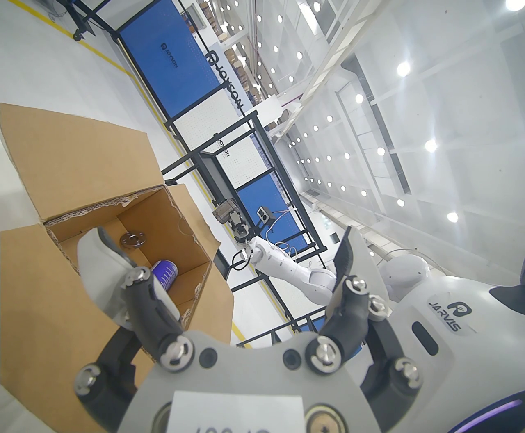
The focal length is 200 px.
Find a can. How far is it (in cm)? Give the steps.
Location: (163, 272)
Opposite edges: (158, 261), (173, 282)
Span in pixels = √((173 - 158)² + (282 - 261)²) = 26 px
True span ≈ 6.4 cm
Depth = focal length · true span / span in pixels = 200 · 6.4 / 26 = 49.2 cm
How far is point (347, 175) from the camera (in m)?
6.48
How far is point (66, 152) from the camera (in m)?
0.22
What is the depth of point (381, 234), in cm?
621.2
